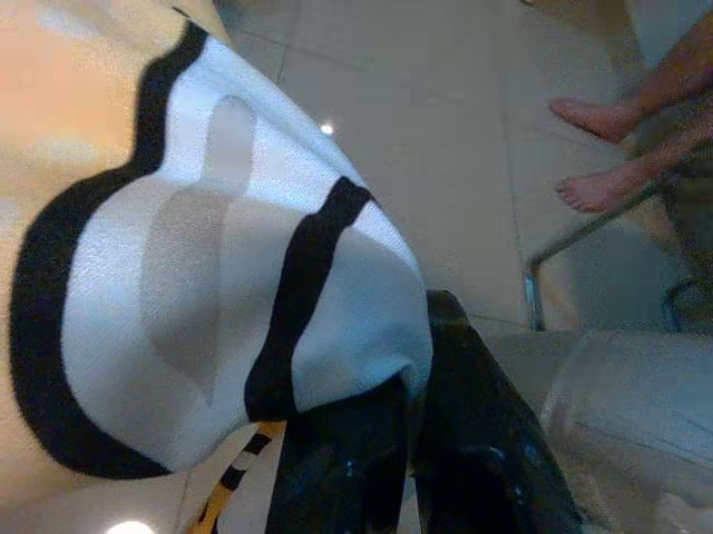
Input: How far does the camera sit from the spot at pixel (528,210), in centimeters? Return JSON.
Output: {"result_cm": 93.2}
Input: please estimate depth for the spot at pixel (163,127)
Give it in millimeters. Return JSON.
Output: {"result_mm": 60}
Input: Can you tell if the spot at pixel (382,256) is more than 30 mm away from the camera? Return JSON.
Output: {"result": true}
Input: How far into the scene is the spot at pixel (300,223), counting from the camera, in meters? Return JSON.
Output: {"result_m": 0.061}
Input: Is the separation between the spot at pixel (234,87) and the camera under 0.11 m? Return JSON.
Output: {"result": true}
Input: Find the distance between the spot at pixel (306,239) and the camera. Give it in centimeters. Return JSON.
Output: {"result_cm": 6.0}
